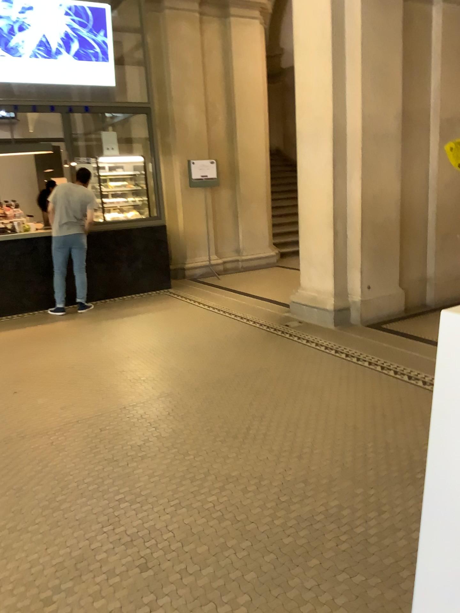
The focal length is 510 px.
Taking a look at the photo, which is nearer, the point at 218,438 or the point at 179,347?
the point at 218,438

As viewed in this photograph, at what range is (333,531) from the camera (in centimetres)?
211

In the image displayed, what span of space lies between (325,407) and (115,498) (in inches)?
56.6

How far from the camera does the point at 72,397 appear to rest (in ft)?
12.0

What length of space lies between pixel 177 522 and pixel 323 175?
3.61 meters

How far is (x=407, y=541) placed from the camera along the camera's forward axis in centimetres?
202

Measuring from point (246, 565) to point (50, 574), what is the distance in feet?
2.49

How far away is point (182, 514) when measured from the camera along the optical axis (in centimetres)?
228

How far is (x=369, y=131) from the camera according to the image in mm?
4660

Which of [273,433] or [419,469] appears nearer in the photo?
[419,469]

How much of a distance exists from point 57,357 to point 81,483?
2219mm

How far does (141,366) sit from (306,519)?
2.31 meters

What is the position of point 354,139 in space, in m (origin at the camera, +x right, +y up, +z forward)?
(1.13, 1.52, 4.71)

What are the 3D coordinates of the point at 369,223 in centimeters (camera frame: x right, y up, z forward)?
(130, 77, 482)

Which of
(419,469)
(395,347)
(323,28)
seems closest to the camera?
(419,469)

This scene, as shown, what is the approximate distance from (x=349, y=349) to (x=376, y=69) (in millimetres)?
2483

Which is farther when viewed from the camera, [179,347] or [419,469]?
[179,347]

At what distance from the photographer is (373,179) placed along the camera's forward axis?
4746mm

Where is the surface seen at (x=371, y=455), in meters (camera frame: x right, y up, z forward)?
(0.73, -0.78, 2.65)

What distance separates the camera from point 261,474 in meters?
2.55

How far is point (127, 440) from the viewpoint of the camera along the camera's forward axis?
9.75 ft

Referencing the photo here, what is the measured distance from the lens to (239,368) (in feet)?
13.2

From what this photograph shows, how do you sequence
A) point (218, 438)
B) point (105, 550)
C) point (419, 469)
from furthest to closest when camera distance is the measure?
point (218, 438)
point (419, 469)
point (105, 550)
